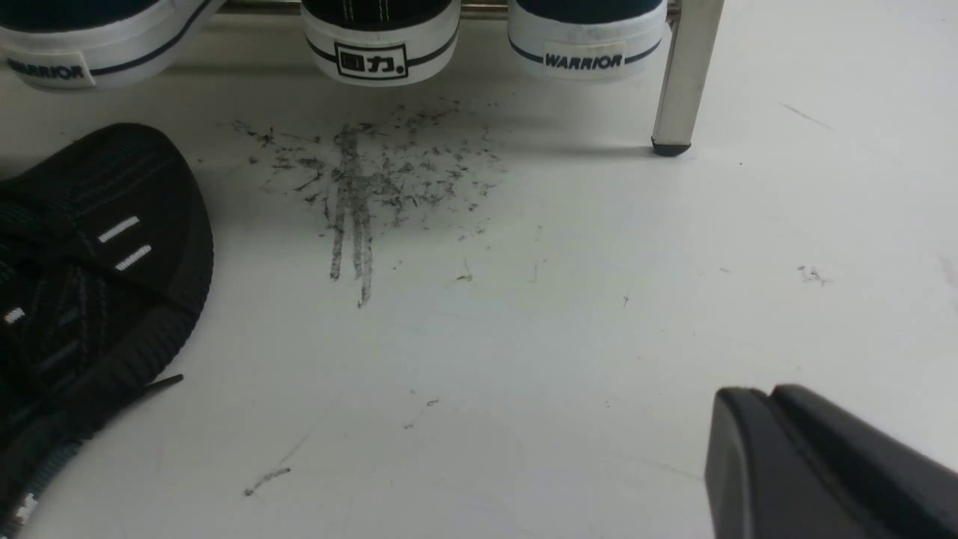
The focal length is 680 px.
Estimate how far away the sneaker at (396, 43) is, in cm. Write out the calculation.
Physical size ≈ 6.5 cm
Edges: (308, 43), (455, 43)
Apparent size = 455 − 308 = 147 px
Depth = focal length × physical size ÷ apparent size = 680 × 6.5 ÷ 147 = 30.1 cm
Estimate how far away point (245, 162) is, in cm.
38.7
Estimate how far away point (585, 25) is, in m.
0.28
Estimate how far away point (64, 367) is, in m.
0.23
